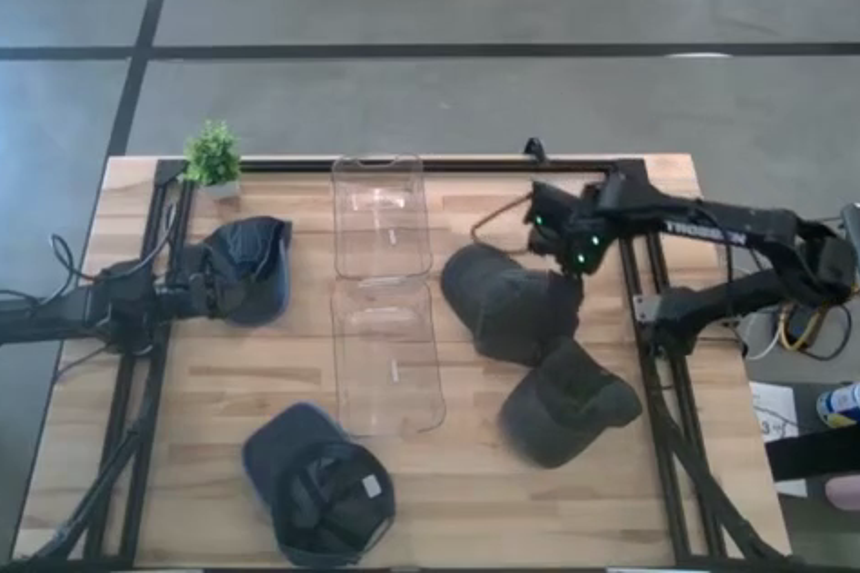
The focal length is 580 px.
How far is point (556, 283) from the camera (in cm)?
88.5
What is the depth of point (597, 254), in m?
0.850
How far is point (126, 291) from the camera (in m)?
0.790
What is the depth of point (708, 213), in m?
0.705
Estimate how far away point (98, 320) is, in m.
0.846
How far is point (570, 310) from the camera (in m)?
0.877
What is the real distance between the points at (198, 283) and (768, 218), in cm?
72.9
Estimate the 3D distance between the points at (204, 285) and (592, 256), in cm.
56.4
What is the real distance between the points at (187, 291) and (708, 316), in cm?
78.2
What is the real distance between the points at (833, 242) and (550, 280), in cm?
35.2
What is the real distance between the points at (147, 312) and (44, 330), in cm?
19.1
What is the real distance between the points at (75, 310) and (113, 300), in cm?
6.5
